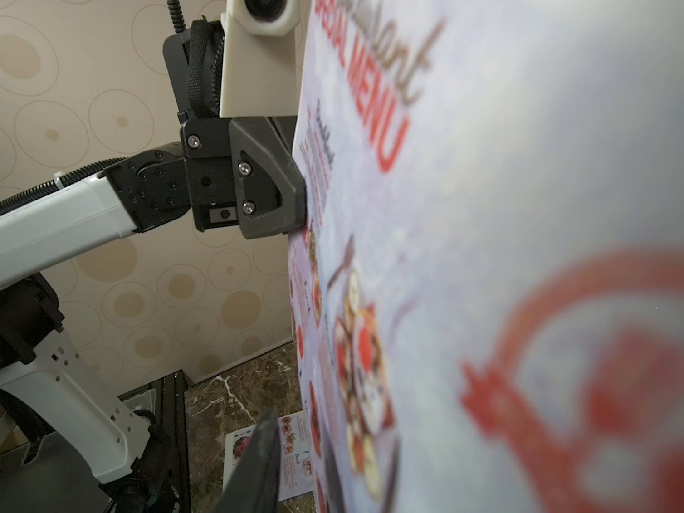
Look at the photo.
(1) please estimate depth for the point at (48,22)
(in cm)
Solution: Around 42.6 cm
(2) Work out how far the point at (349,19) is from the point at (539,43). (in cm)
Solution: Around 4.6 cm
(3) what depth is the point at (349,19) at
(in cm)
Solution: Around 6.8 cm
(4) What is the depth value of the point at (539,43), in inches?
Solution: Around 1.5 in
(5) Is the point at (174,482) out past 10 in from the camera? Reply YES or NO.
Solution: YES
